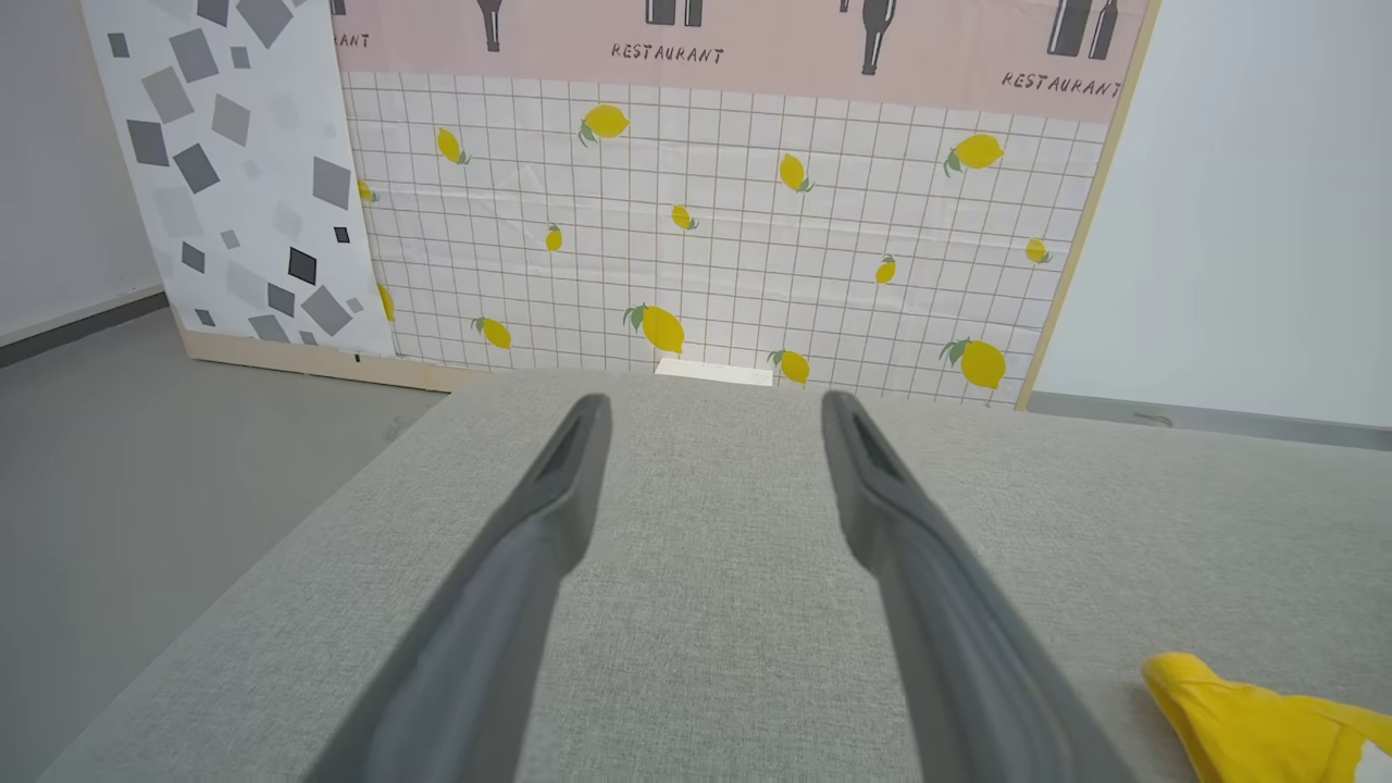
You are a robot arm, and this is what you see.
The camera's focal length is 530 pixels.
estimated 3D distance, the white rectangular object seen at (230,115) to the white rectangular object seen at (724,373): 100 centimeters
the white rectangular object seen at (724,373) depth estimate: 98 centimeters
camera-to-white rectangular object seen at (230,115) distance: 91 centimeters
